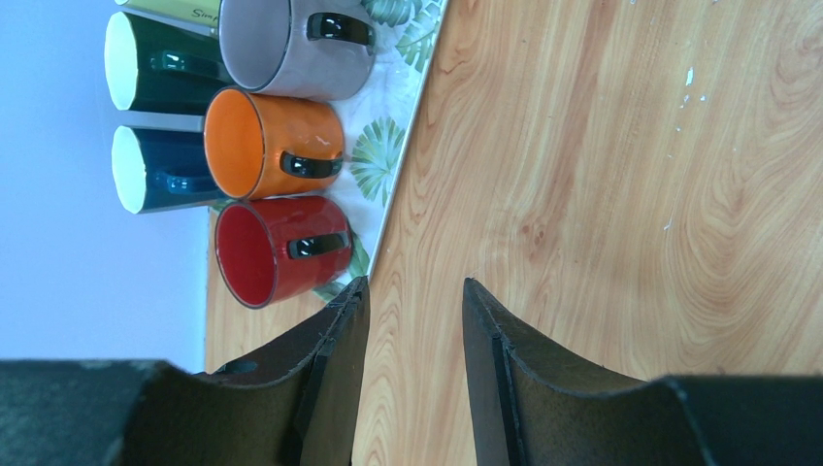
Relative to the orange mug at <273, 136>, is the camera's pointing error a rightward one?
[A] yes
[B] no
=> [A]
Working leftmost-first in the camera view, which should be grasped before the other, the dark blue mug at <164, 182> or the handle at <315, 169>?
[A] the handle
[B] the dark blue mug
=> [B]
A tray lid slides in from the camera's right side. Which is hidden first: the dark blue mug at <164, 182> or the handle?
[A] the handle
[B] the dark blue mug
=> [A]
